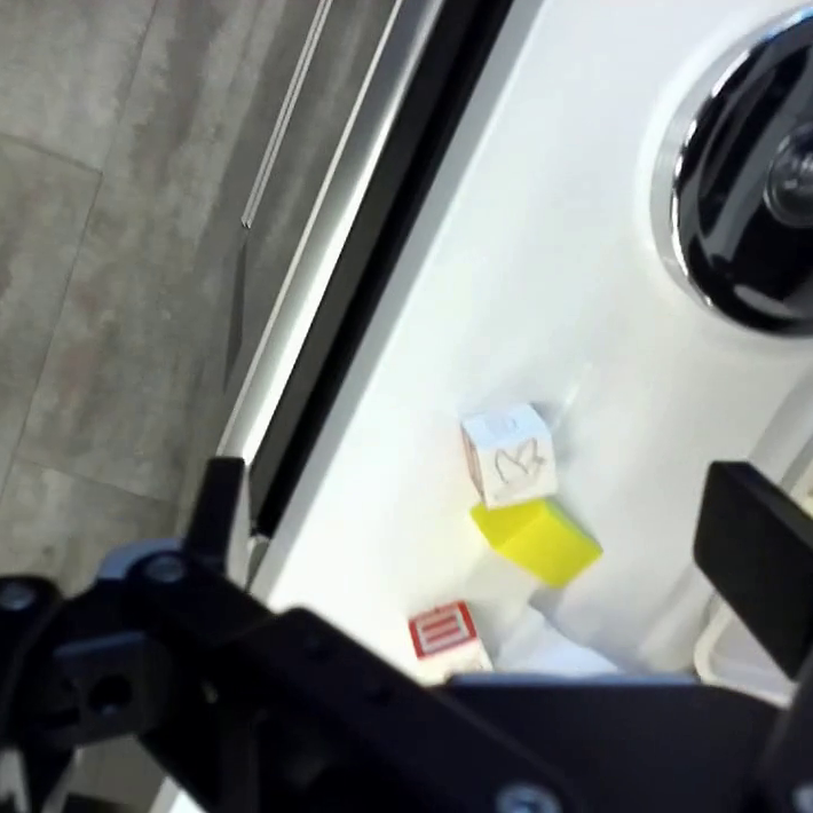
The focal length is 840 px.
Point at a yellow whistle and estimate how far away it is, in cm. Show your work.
Pixel: (537, 539)
Edges: (509, 561), (560, 506)
Size in the image = √((560 − 509)² + (561 − 506)²) = 75 px
Physical size ≈ 3.2 cm
Depth = focal length × physical size ÷ size in the image = 840 × 3.2 ÷ 75 = 35.8 cm
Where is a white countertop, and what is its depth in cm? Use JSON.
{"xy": [662, 411], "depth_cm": 36.3}
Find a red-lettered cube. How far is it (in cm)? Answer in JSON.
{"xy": [442, 631], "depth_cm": 38.0}
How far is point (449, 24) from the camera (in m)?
0.341
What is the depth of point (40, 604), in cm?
10.6
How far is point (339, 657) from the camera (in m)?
0.090
